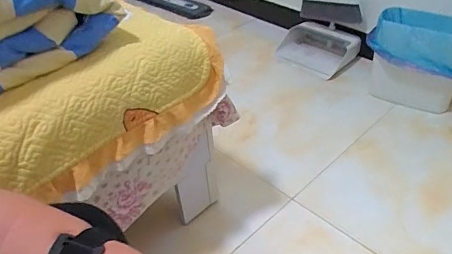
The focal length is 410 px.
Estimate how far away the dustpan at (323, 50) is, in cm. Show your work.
Opposite edges: (289, 30), (353, 60)
True size ≈ 27.8 cm
Size in the image = √((353 − 289)² + (60 − 30)²) = 71 px
Depth = focal length × true size / size in the image = 410 × 27.8 / 71 = 160.5 cm
